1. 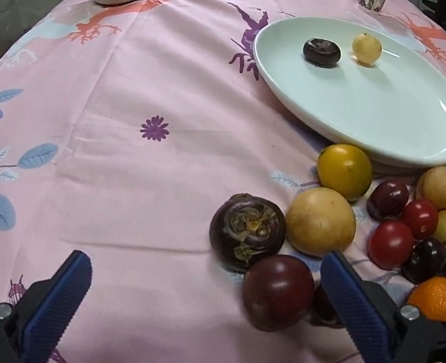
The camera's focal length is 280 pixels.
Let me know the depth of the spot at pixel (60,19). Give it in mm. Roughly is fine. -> Roughly 398 millimetres.
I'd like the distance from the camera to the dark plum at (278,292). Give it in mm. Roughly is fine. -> Roughly 127 millimetres.
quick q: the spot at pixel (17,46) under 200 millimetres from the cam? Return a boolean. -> False
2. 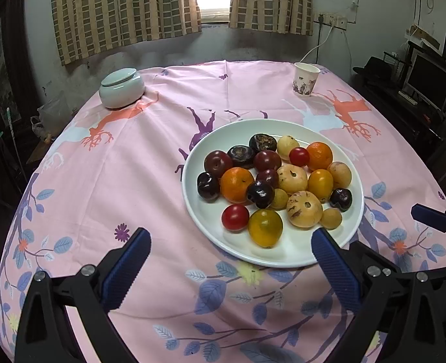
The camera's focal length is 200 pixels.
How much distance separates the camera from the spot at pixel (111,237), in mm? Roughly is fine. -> Roughly 235 millimetres.
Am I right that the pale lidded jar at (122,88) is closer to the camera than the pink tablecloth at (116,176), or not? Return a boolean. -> False
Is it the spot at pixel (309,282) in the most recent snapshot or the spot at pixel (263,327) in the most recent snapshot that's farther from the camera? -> The spot at pixel (309,282) in the most recent snapshot.
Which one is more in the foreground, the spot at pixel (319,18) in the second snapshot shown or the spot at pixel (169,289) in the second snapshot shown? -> The spot at pixel (169,289) in the second snapshot shown.
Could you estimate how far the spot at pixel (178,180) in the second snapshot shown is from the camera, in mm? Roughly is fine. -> Roughly 297 millimetres.
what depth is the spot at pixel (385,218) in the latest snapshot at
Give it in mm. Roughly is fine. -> Roughly 229 millimetres.
